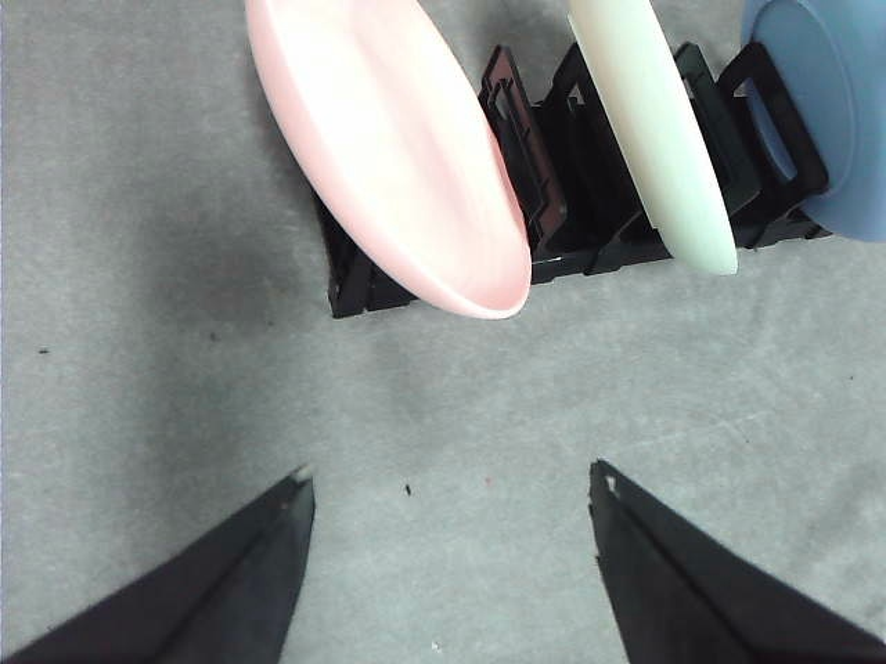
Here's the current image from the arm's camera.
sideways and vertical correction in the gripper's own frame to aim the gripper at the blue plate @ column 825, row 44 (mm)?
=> Shift 197mm to the right and 97mm up.
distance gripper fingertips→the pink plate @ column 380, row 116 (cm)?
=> 19.9cm from the fingertips.
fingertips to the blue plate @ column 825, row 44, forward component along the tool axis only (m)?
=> I'd say 0.262m.
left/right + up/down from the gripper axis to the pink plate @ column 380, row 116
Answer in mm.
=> Go 33mm to the left and 63mm up.
